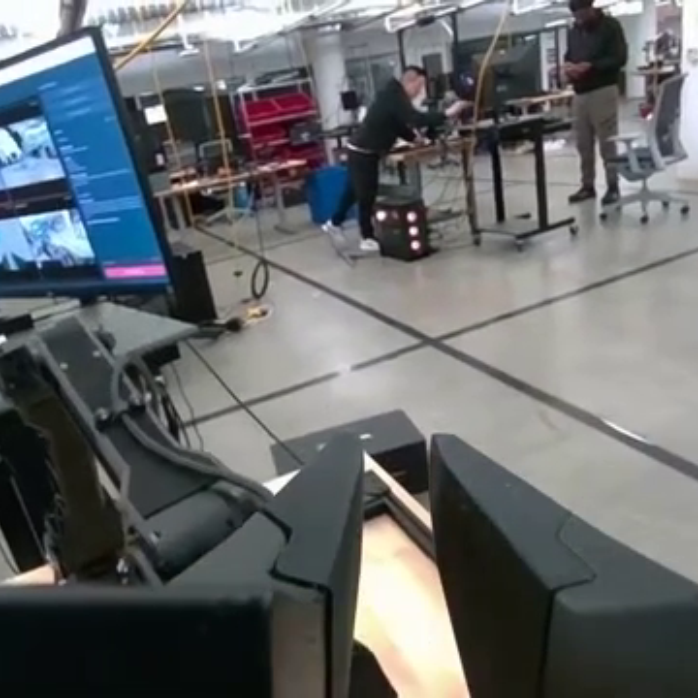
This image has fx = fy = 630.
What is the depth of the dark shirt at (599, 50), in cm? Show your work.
Real size ≈ 47.8 cm
Edges: (565, 60), (624, 43)
Apparent size = √((624 − 565)² + (60 − 43)²) = 61 px
Depth = focal length × real size / apparent size = 630 × 47.8 / 61 = 493.7 cm
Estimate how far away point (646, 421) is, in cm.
257.4
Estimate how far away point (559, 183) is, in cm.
602.3
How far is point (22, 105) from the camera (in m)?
1.056
